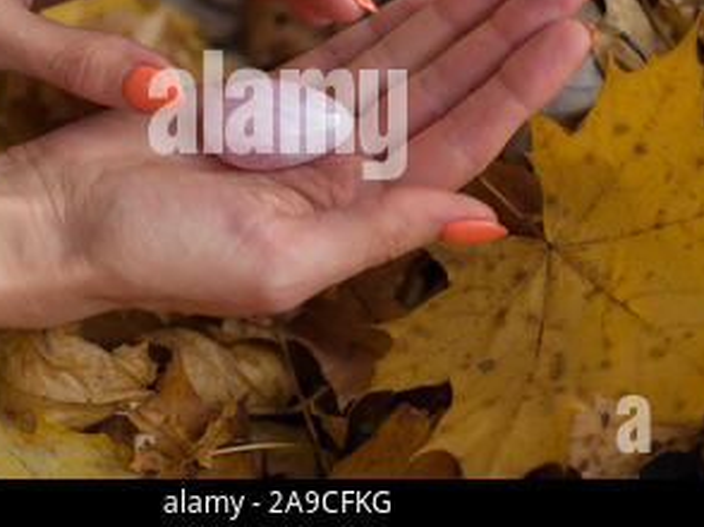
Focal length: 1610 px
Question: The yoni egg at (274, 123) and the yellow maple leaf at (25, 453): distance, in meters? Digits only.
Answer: 0.126

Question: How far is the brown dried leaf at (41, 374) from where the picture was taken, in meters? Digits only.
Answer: 0.501

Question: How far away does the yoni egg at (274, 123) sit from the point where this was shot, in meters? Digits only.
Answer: 0.503

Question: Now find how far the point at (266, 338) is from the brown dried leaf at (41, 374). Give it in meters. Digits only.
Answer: 0.076

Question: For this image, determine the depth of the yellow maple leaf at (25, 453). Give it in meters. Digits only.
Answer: 0.479

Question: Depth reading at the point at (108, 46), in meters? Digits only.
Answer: 0.482

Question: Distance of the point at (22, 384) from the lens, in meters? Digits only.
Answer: 0.499

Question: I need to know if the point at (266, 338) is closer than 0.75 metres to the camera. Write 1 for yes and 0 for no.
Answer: 1

